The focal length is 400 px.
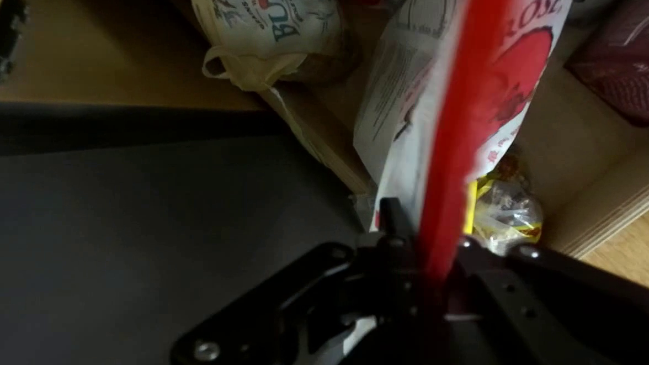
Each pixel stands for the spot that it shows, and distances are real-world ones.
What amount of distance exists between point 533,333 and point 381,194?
93 mm

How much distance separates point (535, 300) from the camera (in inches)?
3.61

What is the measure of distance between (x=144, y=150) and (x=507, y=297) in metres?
0.191

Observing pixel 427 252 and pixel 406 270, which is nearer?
pixel 406 270

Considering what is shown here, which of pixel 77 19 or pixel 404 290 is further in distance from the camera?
pixel 77 19

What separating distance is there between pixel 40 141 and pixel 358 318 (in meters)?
0.157

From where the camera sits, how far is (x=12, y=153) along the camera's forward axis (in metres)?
0.168

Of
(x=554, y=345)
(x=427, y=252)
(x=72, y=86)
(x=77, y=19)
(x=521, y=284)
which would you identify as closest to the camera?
(x=554, y=345)

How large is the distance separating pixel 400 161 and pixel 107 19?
0.693ft

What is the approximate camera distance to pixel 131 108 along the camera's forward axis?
210 millimetres

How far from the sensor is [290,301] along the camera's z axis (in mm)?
97

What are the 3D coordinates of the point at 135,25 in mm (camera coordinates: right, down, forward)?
(-127, -106, 273)

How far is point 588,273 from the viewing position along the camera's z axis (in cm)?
10.8

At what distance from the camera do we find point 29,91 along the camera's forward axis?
0.171 m

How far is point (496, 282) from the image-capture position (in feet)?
0.320

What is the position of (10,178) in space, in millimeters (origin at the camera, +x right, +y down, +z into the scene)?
(-123, -2, 160)

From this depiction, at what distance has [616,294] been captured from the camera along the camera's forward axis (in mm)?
99
